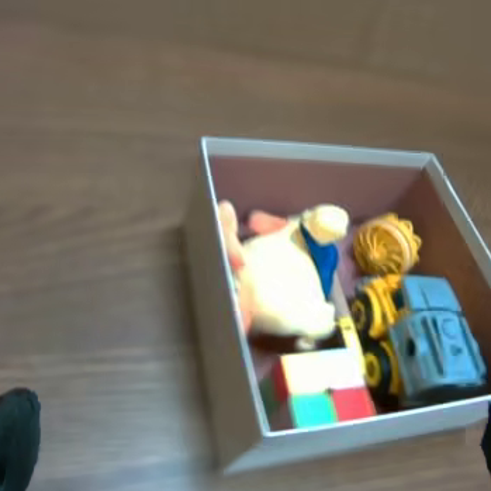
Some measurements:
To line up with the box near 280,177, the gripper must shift right.
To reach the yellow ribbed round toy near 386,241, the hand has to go right.
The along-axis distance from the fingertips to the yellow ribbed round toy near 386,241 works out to twenty-six centimetres.
